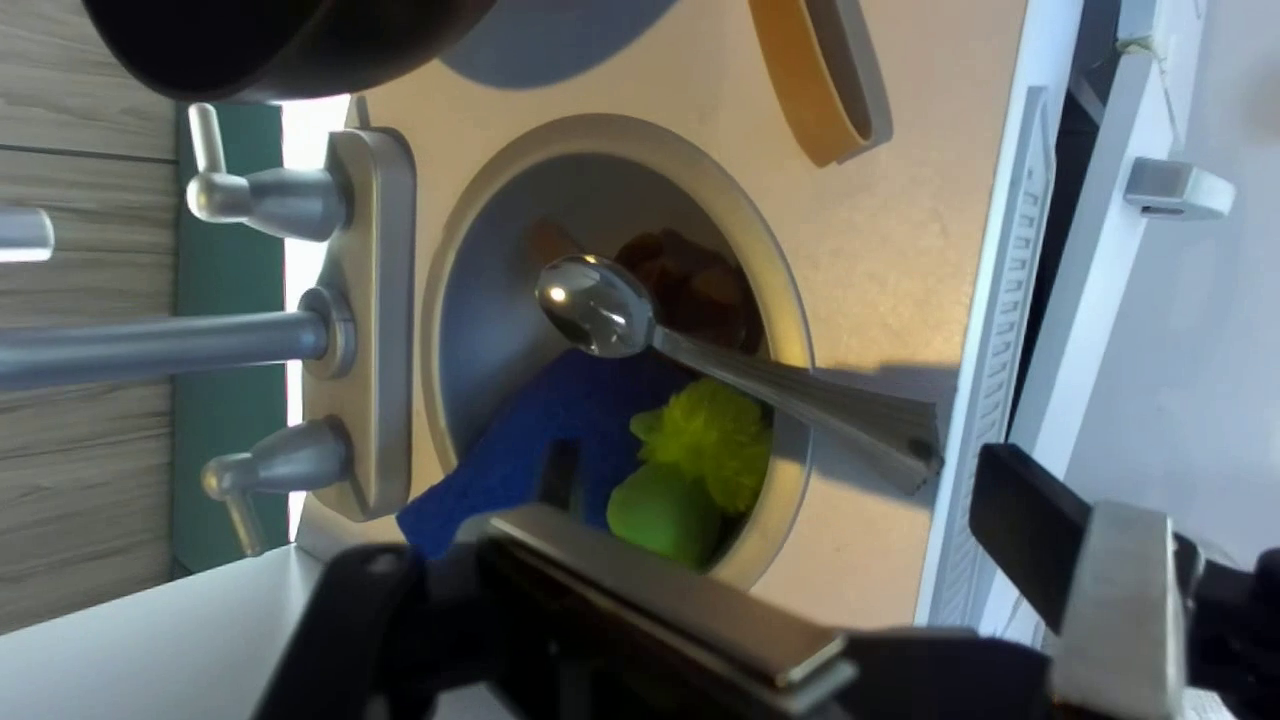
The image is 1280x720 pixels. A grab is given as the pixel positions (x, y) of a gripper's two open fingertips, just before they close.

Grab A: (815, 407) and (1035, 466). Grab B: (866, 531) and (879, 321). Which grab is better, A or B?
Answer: B

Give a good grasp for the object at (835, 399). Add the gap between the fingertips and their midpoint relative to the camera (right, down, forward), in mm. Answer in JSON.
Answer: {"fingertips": [[857, 564], [861, 278]], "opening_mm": 70, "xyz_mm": [52, 15, 177]}

